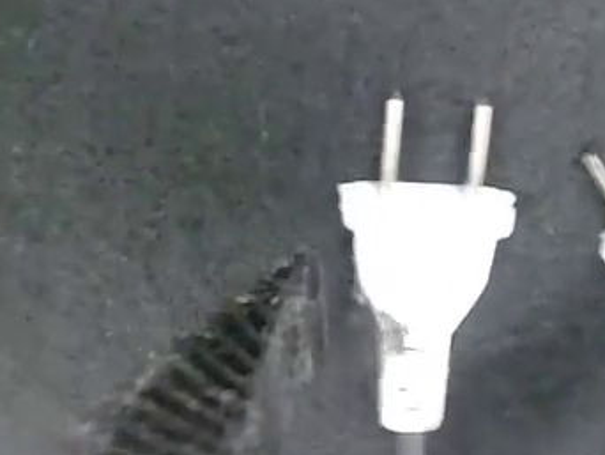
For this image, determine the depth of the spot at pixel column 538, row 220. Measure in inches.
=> 4.5 inches
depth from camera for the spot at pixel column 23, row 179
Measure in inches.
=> 4.8 inches
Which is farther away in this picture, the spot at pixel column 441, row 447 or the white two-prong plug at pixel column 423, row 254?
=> the spot at pixel column 441, row 447
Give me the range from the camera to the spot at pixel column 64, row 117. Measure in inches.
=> 4.5 inches
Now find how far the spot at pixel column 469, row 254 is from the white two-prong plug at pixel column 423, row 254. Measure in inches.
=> 0.3 inches
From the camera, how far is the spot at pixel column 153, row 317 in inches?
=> 5.2 inches
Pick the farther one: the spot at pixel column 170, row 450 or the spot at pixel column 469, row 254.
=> the spot at pixel column 469, row 254
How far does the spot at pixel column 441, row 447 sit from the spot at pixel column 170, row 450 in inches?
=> 2.5 inches
